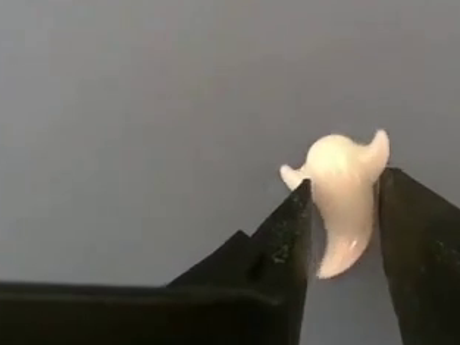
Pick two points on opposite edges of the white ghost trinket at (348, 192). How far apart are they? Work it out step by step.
Real span ~ 2.9 cm
Opposite edges: (327, 135), (367, 244)
Span in pixels = sqrt((367 - 327)**2 + (244 - 135)**2) = 116 px
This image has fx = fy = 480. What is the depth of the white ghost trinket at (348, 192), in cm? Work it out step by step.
Distance = focal length * real span / span in pixels = 480 * 2.9 / 116 = 12.0 cm
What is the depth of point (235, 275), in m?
0.061
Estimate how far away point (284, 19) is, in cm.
13.0
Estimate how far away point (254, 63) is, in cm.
12.7
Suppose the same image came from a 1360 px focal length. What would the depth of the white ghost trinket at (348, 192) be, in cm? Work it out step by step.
Distance = focal length * real span / span in pixels = 1360 * 2.9 / 116 = 34.0 cm
